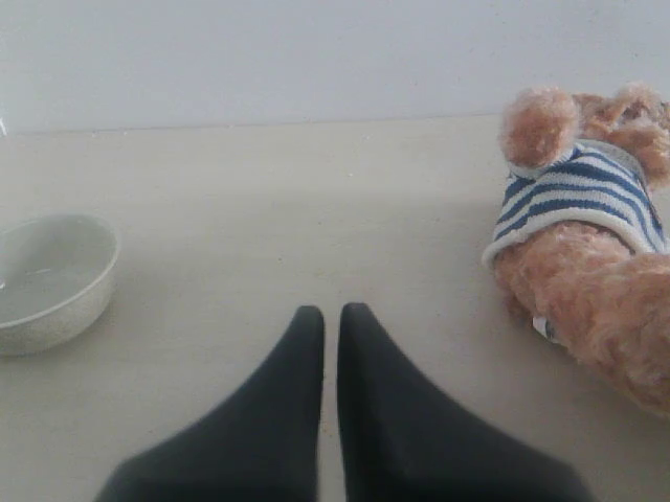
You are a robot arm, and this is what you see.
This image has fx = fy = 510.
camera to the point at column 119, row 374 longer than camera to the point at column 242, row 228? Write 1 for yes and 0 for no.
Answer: 0
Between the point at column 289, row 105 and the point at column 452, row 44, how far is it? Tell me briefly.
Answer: Around 214 millimetres.
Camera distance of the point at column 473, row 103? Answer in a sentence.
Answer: I'd estimate 661 millimetres.
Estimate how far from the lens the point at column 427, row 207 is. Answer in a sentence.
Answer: The point at column 427, row 207 sits about 487 millimetres away.
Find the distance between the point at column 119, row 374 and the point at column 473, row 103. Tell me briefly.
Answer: 521 millimetres
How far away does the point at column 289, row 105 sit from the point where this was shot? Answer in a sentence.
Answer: The point at column 289, row 105 sits about 669 millimetres away.
